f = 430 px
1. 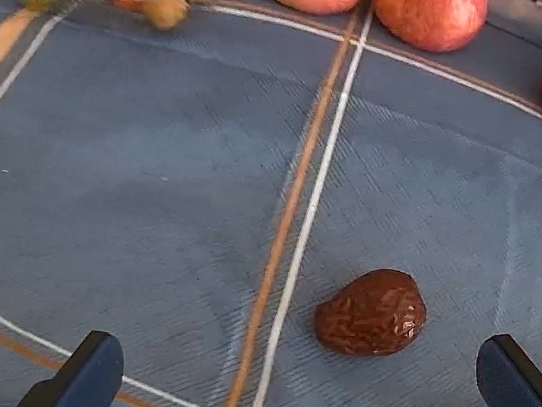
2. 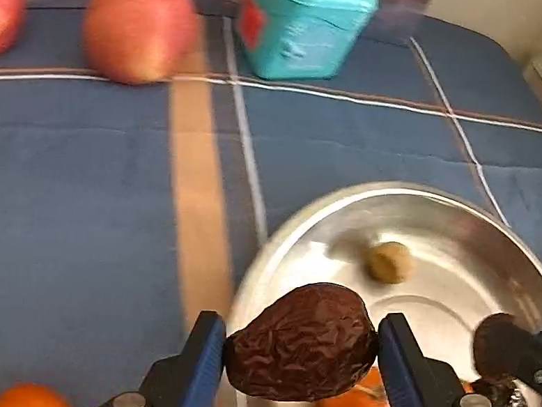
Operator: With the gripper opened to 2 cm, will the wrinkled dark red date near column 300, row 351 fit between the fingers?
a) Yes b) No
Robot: b) No
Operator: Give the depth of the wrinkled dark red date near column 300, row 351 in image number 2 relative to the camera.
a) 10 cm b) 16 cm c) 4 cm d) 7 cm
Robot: a) 10 cm
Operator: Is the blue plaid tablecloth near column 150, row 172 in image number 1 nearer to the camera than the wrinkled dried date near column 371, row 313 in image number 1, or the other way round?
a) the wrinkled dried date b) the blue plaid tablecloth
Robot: a) the wrinkled dried date
